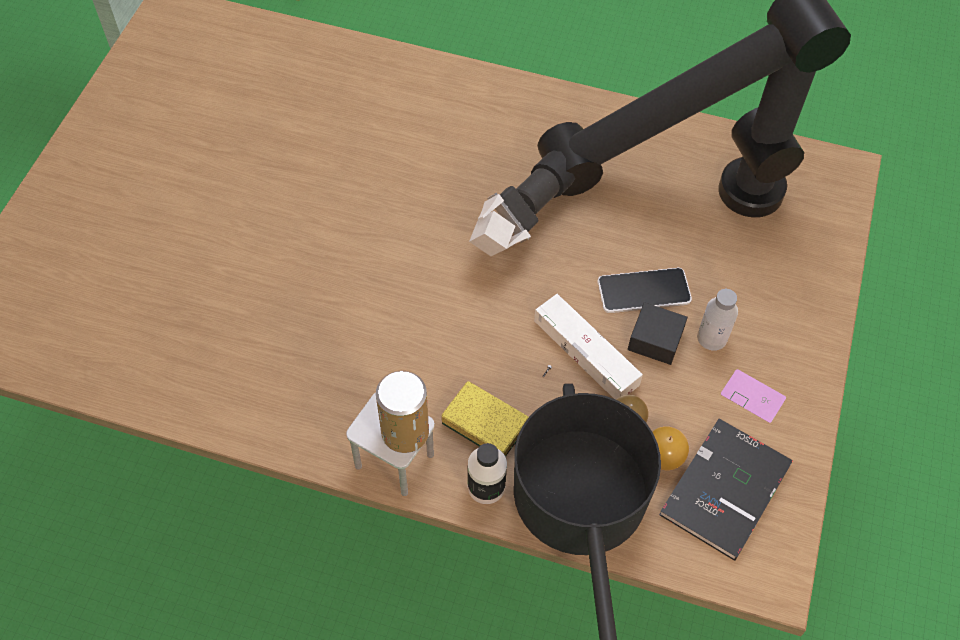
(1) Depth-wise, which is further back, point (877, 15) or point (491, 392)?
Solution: Measured from the camera, the farther of point (877, 15) and point (491, 392) is point (877, 15).
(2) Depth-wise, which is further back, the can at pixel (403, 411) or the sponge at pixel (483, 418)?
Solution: Measured from the camera, the farther of the can at pixel (403, 411) and the sponge at pixel (483, 418) is the sponge.
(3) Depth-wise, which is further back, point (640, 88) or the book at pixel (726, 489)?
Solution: Measured from the camera, the farther of point (640, 88) and the book at pixel (726, 489) is point (640, 88).
